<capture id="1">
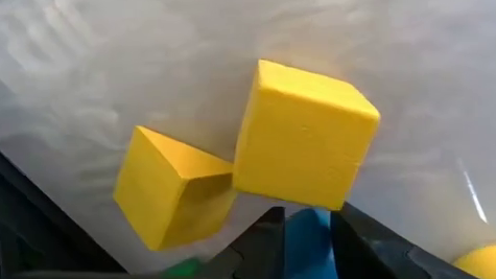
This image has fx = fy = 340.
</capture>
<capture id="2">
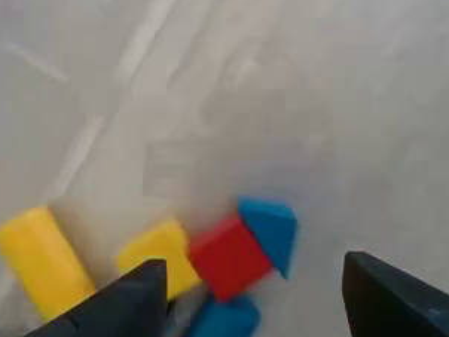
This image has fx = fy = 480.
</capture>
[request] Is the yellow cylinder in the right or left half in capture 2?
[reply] left
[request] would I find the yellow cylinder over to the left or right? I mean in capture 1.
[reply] right
